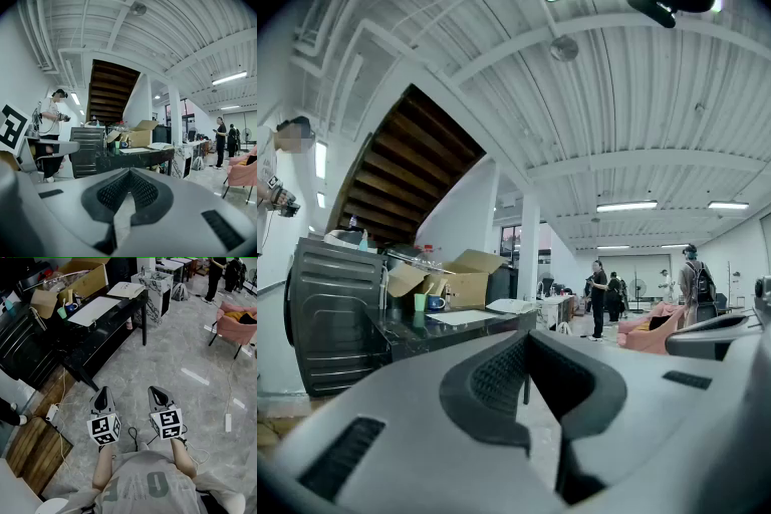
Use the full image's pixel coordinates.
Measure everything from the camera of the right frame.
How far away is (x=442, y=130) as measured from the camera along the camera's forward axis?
1.38m

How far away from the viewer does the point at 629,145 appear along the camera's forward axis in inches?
56.21

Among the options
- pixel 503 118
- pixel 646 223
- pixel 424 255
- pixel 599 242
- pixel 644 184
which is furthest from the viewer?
pixel 599 242

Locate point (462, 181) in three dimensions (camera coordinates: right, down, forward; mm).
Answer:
(-827, -1176, 2204)

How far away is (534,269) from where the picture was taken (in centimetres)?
233.3

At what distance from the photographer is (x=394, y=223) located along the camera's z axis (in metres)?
2.10

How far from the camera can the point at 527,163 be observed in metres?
2.16

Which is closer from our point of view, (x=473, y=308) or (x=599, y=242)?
(x=473, y=308)

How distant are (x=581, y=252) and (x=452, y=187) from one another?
14.711 feet

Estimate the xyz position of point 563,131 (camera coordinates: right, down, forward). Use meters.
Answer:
(0.596, -1.578, 1.513)

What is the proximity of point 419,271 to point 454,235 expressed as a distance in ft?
3.81

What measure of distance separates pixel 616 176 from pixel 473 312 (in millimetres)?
2825

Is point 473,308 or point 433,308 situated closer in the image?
point 433,308

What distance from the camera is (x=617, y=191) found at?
2.39 meters

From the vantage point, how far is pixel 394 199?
187.1 cm

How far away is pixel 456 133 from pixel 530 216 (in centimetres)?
161.3

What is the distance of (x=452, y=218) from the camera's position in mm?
2123

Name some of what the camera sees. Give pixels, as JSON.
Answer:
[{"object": "ribbed case", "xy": [337, 311]}]
